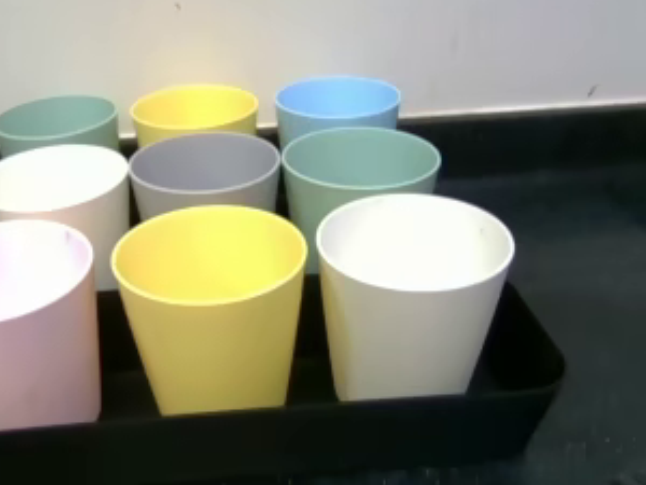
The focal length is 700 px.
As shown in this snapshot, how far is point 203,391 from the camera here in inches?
10.13

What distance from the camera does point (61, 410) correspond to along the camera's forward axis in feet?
0.84

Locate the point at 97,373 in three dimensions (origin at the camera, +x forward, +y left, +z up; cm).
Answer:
(27.6, 9.3, -5.4)

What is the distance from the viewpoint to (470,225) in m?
0.29

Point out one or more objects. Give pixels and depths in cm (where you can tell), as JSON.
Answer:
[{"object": "yellow cup", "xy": [209, 300]}, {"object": "white cup", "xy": [414, 289]}, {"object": "tray", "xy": [242, 449], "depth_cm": 26.2}]

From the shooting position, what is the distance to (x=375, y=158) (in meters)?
0.37

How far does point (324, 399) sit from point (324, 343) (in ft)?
0.10

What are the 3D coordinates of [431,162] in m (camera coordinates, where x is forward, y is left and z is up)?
(0.341, -0.050, 0.037)

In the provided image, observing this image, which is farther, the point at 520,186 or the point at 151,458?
the point at 520,186

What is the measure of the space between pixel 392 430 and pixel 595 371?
12.6cm

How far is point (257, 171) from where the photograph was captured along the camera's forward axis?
35.4 centimetres

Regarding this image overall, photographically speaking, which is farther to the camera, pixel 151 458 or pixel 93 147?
pixel 93 147

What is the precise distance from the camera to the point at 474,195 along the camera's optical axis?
0.50 metres

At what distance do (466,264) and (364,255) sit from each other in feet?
0.13

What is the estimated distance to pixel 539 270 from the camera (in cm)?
42.4

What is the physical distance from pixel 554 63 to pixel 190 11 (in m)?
0.25

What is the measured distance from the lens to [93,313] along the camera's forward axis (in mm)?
264

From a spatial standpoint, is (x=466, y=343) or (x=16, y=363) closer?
(x=16, y=363)
